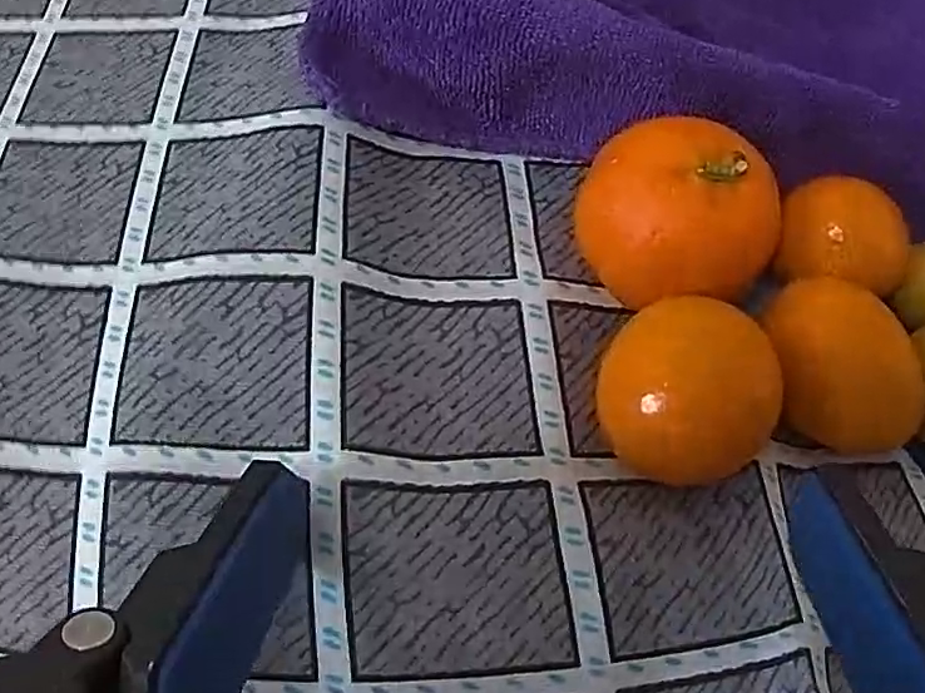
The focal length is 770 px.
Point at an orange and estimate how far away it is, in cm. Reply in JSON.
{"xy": [676, 206], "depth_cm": 14.2}
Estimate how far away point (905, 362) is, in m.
0.142
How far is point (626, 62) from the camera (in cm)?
15.8
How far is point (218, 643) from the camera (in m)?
0.074
